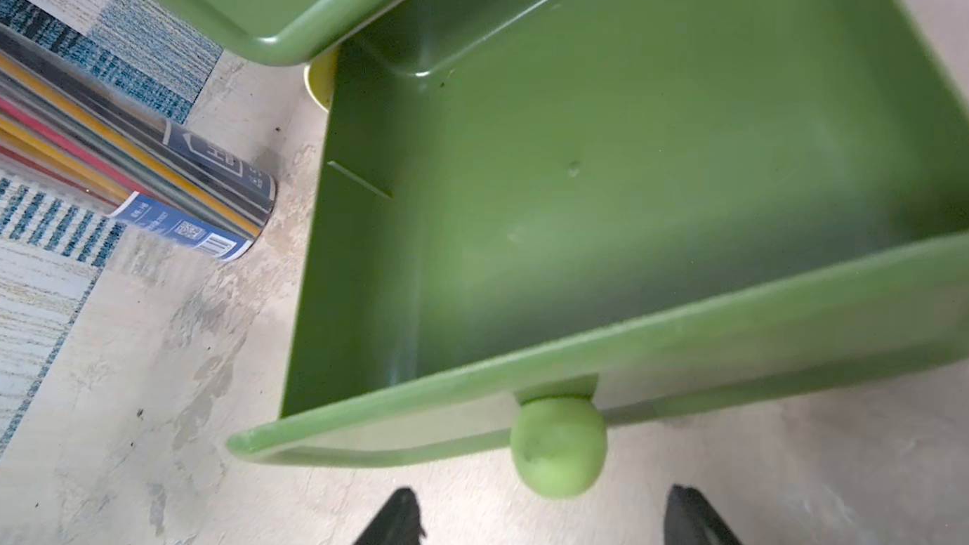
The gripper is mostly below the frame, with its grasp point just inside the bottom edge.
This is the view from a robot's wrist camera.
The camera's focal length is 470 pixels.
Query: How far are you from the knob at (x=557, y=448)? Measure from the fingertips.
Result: That's about 0.7 in.
